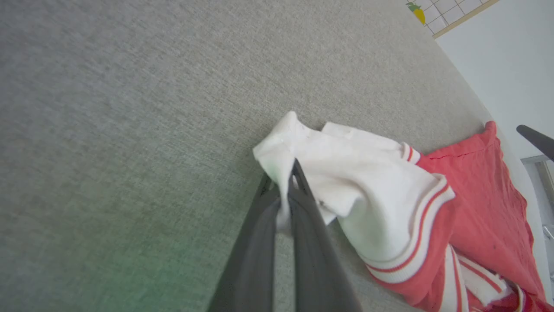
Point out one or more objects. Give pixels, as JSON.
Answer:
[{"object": "white sleeve", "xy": [346, 173]}]

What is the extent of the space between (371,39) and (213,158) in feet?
0.634

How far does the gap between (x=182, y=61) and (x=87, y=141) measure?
0.188 ft

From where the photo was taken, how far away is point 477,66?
3.117 ft

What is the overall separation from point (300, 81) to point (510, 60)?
1291mm

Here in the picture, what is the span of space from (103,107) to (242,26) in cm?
9.1

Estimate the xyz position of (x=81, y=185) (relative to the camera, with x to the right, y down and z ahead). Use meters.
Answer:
(-0.077, 0.015, 0.082)

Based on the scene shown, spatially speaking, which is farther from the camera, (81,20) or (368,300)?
(368,300)

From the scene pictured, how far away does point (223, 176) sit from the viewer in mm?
109

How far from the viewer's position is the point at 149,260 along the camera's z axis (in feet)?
0.292

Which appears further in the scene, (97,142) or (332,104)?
(332,104)

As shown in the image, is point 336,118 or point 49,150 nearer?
point 49,150

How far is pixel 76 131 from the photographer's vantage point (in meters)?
0.084

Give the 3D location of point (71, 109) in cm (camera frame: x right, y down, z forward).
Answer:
(-8.4, -1.6, 8.5)

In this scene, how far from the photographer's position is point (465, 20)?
2.689ft

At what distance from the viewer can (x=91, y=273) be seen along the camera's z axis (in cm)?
7.9

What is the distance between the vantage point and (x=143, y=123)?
9.7 centimetres

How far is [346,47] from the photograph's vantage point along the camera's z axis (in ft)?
0.597
